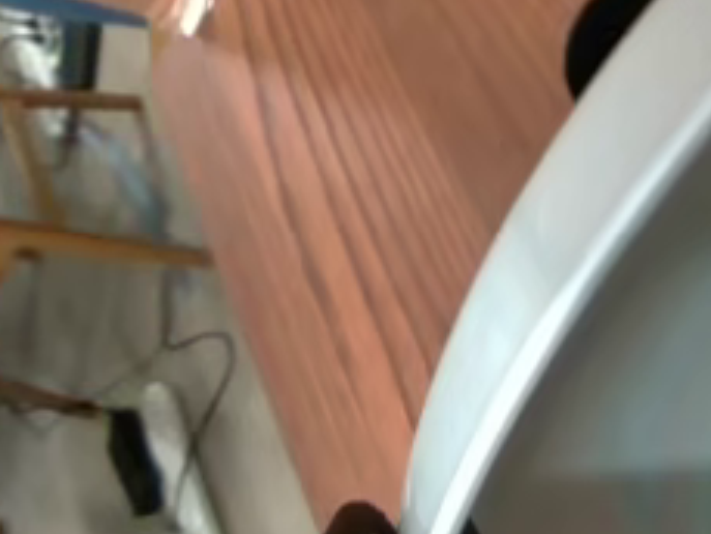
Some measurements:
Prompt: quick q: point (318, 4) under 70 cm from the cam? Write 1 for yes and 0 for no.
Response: 1

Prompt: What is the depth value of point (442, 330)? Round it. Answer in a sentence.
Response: I'd estimate 40 cm.

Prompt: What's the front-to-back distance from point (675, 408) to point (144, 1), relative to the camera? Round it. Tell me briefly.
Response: About 44 cm.

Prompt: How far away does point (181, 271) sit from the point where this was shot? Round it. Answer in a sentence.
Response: Its depth is about 201 cm.

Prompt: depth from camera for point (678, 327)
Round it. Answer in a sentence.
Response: The camera is 10 cm from point (678, 327).

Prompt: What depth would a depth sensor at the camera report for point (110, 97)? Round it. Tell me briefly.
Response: Around 207 cm.

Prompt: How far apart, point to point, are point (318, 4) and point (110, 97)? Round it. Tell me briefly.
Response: Just about 169 cm.

